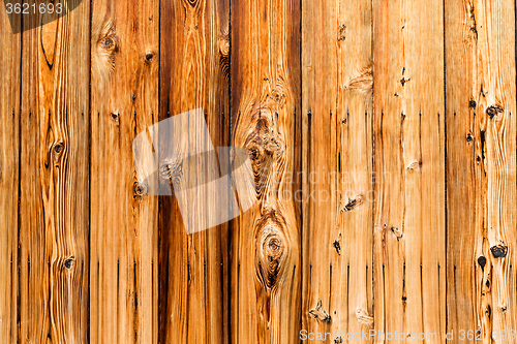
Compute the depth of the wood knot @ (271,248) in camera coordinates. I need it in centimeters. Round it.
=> approximately 66 centimeters
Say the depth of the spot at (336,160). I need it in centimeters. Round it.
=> approximately 66 centimeters
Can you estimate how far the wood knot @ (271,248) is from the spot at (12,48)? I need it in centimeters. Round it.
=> approximately 60 centimeters
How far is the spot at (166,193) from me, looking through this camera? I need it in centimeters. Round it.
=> approximately 67 centimeters
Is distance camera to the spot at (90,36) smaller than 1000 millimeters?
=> yes
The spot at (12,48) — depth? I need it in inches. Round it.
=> approximately 27 inches
